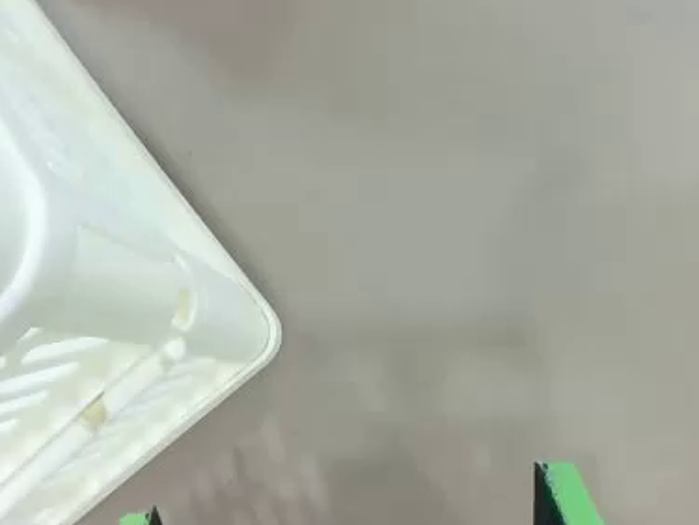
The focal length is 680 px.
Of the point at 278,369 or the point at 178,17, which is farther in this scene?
the point at 178,17

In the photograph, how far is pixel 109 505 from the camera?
250 mm

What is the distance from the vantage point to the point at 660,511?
0.741 ft

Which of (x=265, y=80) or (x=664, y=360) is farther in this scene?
(x=265, y=80)

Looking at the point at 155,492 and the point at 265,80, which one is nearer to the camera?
the point at 155,492

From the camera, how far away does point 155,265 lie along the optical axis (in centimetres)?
13.8

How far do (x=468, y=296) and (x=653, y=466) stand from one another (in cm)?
9.7

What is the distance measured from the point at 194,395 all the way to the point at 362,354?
0.064 meters

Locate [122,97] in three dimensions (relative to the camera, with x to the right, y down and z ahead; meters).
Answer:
(-0.100, -0.074, 0.283)

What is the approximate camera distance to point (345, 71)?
272 mm

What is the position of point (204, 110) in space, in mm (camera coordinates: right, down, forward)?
(-61, -65, 276)

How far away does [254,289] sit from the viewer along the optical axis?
25.8cm

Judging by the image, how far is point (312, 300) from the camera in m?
0.256

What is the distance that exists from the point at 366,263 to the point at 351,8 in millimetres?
112

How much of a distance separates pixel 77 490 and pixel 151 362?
0.111 metres

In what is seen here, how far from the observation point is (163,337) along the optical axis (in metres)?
0.157

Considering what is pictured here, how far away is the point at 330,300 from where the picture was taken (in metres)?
0.255

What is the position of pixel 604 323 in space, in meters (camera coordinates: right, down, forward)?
(0.096, 0.022, 0.242)

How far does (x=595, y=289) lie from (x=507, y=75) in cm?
9.3

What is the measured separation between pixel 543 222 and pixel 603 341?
50 millimetres

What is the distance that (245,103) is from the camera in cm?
27.5
